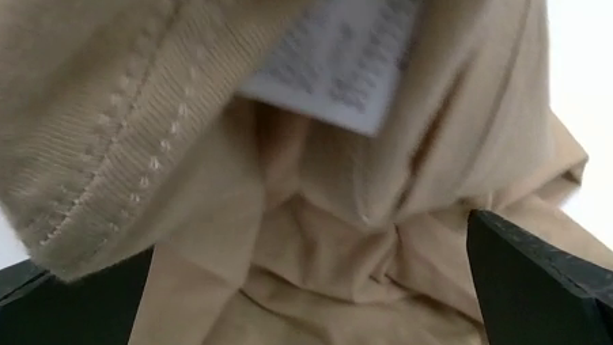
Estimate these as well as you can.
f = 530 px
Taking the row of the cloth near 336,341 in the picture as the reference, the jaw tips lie above it.
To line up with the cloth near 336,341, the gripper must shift right.
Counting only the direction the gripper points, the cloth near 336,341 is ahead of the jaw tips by 8 mm.
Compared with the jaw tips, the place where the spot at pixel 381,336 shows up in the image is lower.
